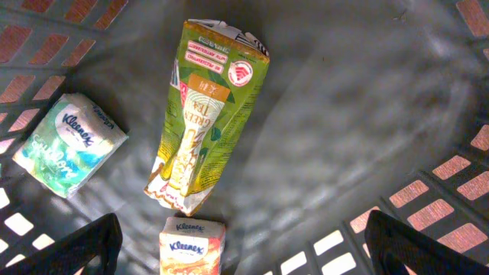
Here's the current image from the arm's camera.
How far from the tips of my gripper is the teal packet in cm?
15.4 cm
